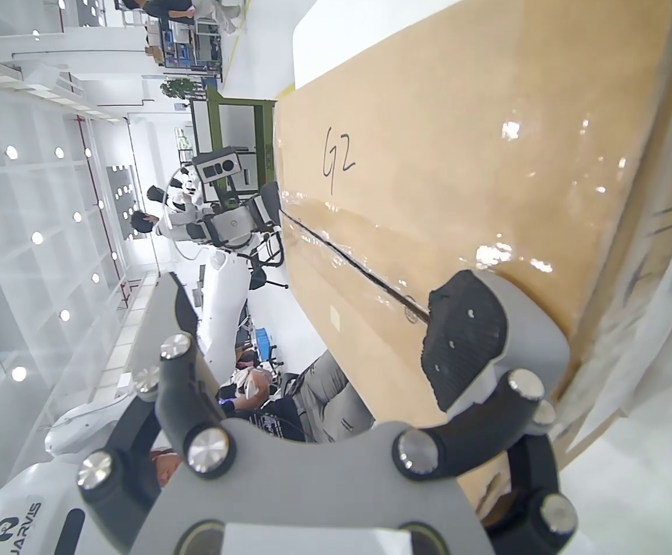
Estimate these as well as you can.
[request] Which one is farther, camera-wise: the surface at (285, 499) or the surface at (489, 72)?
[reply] The surface at (489, 72)
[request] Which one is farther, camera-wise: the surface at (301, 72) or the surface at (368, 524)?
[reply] The surface at (301, 72)
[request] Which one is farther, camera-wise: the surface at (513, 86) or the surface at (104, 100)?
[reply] The surface at (104, 100)
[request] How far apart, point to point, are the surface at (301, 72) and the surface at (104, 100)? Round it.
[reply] About 854 cm
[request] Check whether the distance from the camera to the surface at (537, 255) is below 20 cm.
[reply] Yes
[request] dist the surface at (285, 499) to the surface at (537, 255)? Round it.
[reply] About 9 cm
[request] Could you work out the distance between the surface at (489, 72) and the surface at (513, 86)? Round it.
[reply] About 1 cm
